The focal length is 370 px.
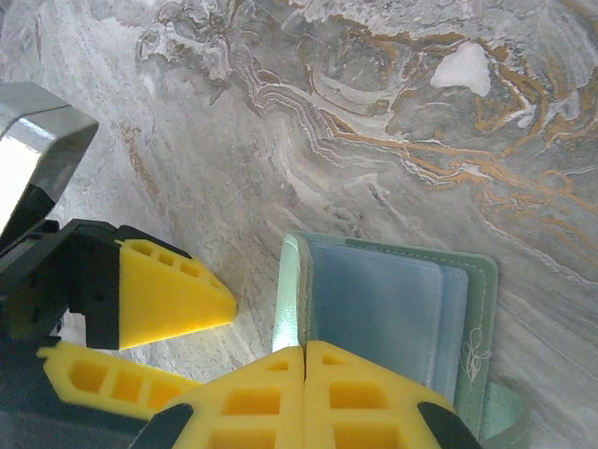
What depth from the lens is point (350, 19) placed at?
15.9 centimetres

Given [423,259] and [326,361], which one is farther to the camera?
[423,259]

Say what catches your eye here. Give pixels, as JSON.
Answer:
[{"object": "clear inner sleeves", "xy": [383, 312]}]

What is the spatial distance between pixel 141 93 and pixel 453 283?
0.765 feet

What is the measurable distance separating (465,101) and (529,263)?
0.061 metres

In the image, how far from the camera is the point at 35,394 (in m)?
0.093

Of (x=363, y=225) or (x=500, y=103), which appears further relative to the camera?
(x=363, y=225)

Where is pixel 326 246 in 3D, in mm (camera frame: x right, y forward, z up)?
(11, 152, -9)

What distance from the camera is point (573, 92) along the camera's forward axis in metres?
0.113

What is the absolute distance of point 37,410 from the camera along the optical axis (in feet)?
0.296

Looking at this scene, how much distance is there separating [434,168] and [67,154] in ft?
0.438

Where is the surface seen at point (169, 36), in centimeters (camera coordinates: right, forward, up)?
(-8.5, 23.5, 12.2)

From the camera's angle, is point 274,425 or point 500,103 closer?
point 274,425

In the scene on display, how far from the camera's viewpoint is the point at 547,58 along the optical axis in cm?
11.8

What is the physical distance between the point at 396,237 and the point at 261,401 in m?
0.090

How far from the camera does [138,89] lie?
0.829ft

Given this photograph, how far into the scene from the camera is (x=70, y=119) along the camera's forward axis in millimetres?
121

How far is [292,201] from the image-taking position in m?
0.173
